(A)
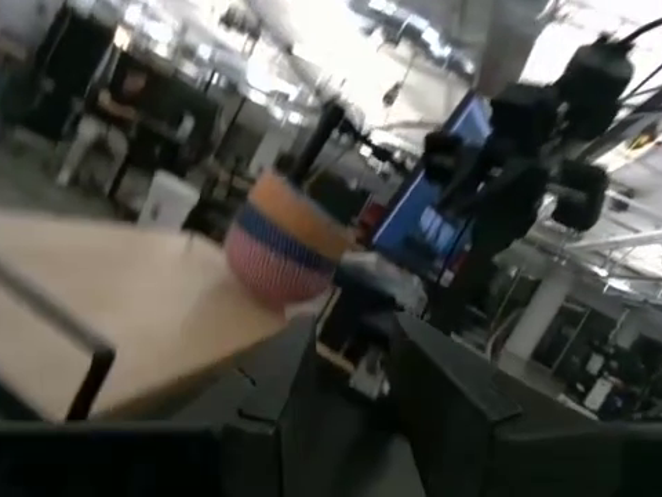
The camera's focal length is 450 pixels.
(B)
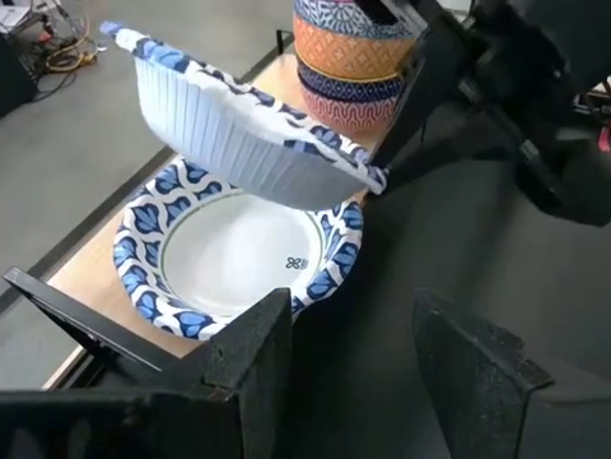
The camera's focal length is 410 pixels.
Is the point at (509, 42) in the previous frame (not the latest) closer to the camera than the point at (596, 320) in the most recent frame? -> Nope.
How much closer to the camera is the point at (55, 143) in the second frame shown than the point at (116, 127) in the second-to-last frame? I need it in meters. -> 1.81 m.
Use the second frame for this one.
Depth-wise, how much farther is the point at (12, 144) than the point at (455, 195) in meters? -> 1.63 m.
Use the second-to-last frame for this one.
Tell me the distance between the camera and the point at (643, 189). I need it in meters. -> 4.41 m.
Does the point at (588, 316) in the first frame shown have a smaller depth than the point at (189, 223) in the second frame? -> Nope.
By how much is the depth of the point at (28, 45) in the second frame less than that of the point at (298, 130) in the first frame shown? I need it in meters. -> 2.03 m.
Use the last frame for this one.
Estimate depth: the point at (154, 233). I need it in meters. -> 0.33 m.
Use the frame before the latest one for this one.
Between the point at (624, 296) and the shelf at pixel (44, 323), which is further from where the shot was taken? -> The point at (624, 296).
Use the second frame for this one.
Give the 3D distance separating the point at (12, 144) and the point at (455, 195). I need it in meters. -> 2.42 m.
